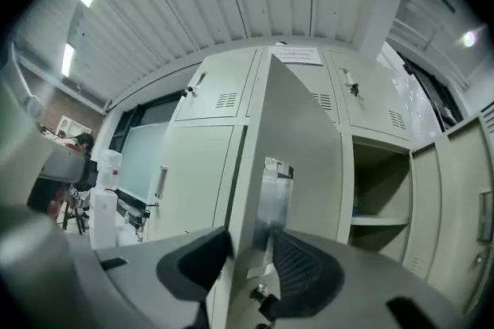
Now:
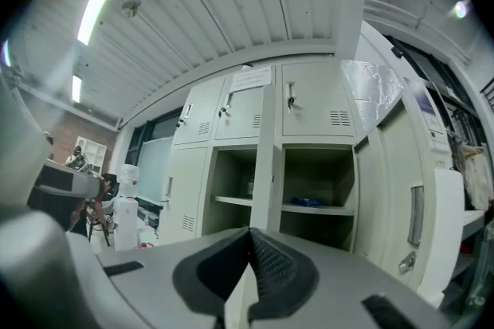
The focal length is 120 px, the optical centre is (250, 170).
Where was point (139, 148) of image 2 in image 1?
[126, 134]
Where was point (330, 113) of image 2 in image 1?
[389, 112]
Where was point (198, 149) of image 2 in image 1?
[217, 127]
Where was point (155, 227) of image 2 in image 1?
[137, 226]
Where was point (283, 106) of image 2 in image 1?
[343, 91]
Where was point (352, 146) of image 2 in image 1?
[410, 151]
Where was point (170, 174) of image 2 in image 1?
[163, 164]
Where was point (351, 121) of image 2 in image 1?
[407, 125]
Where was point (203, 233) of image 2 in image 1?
hidden
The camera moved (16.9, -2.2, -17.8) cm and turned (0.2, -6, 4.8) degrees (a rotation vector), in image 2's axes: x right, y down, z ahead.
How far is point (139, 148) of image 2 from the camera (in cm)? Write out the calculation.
Match in image 1: (126, 134)
Lens distortion: too large to triangulate
Depth ~ 235.3 cm
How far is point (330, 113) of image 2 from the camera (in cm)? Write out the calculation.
Match in image 1: (389, 112)
Lens distortion: too large to triangulate
Depth ~ 36.7 cm
